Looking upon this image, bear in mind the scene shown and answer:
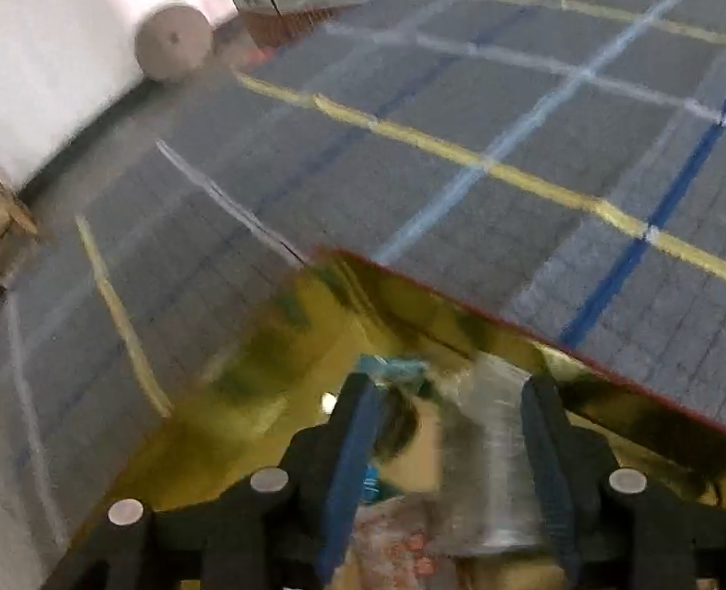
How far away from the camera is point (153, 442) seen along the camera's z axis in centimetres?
16.9

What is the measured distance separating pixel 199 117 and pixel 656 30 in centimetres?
42.3

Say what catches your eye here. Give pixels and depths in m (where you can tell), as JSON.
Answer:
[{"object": "brownish wrapped cake", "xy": [412, 568], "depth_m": 0.134}, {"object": "tin", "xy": [664, 440], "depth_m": 0.126}, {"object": "clear-wrapped snack", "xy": [488, 472]}]

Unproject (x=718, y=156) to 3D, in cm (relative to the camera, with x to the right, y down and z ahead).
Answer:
(18.7, -7.2, 20.3)

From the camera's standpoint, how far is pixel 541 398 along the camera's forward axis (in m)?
0.10

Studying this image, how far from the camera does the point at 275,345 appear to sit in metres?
0.19

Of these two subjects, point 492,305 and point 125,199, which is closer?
point 492,305

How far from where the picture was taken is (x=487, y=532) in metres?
0.12

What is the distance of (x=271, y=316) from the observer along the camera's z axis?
0.613 feet

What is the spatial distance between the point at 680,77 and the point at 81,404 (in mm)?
442

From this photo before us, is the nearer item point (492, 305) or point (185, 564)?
point (185, 564)

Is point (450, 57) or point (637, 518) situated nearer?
point (637, 518)

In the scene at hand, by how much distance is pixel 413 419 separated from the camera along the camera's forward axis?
18.6cm

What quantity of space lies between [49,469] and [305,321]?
8.30 inches

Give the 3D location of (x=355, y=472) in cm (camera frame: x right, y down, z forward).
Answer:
(-0.2, 3.4, 9.1)

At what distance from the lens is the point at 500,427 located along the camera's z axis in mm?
138

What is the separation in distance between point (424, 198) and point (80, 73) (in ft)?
9.52

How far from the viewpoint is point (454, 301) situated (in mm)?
155
